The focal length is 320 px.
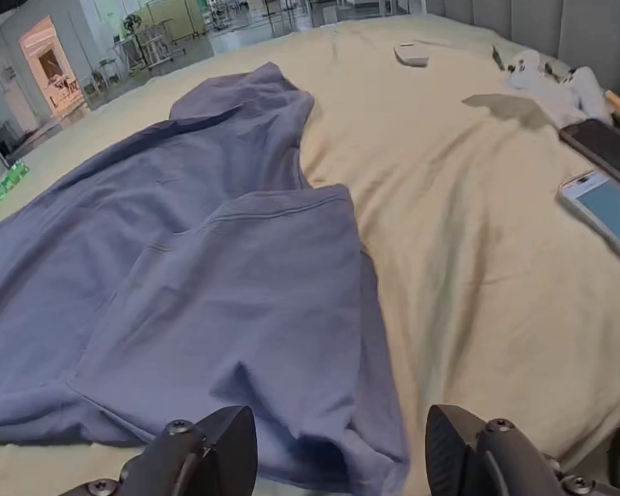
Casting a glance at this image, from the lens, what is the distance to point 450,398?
134mm

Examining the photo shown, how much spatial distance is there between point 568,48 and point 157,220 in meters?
0.70

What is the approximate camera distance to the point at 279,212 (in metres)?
0.23

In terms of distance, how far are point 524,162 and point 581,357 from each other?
0.621 feet

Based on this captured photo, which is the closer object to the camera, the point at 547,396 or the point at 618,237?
the point at 547,396

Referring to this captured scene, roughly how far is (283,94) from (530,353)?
0.41m

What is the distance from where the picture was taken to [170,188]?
1.067 feet

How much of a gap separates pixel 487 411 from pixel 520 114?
0.33m

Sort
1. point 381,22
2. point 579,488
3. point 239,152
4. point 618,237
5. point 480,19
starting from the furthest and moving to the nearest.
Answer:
1. point 381,22
2. point 480,19
3. point 239,152
4. point 618,237
5. point 579,488

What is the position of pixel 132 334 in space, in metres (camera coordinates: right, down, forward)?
(-0.128, 0.059, 0.199)

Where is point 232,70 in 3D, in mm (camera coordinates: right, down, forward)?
(-185, -408, 649)

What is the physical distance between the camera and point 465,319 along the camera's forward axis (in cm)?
16.1

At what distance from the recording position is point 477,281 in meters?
0.17

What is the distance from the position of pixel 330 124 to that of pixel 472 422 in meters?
0.33

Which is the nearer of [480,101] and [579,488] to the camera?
[579,488]

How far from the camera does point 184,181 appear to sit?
12.90 inches

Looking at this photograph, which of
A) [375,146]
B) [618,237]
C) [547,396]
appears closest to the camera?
[547,396]

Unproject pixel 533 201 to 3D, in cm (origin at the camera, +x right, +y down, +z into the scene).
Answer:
(17.5, -4.1, 20.8)

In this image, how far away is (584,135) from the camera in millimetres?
248

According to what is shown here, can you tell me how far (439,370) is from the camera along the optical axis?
5.72 inches

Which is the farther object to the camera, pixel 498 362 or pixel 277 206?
pixel 277 206

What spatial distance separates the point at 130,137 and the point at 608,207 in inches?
23.23

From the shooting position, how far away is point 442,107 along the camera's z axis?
0.33 meters
